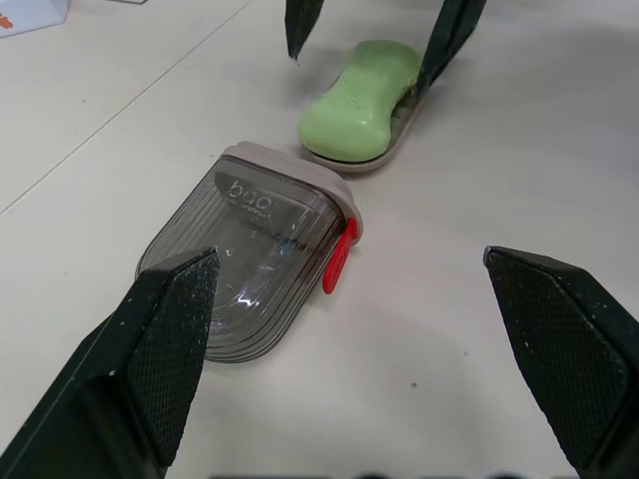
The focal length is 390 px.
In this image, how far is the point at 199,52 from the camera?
0.954 feet

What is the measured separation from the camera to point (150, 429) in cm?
6.3

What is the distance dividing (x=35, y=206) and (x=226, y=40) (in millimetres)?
177

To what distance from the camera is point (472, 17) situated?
0.18 metres

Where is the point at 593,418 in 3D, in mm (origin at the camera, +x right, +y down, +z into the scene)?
(45, 30, 64)

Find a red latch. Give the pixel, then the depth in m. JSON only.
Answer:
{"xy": [339, 262], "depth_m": 0.159}

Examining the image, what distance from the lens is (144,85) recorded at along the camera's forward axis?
0.27 meters

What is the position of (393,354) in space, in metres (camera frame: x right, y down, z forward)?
(0.027, 0.043, 0.144)

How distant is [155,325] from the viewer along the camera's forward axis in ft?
0.21

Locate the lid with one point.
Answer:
[250, 259]

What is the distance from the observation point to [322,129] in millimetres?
195

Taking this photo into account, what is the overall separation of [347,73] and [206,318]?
0.535ft

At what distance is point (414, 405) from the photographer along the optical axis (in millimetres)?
130

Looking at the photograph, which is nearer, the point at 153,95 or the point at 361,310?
the point at 361,310

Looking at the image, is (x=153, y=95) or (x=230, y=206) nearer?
(x=230, y=206)

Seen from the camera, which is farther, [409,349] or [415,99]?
[415,99]

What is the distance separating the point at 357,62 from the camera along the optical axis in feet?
0.70

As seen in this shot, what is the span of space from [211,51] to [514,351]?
287mm

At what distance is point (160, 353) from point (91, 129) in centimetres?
23.7
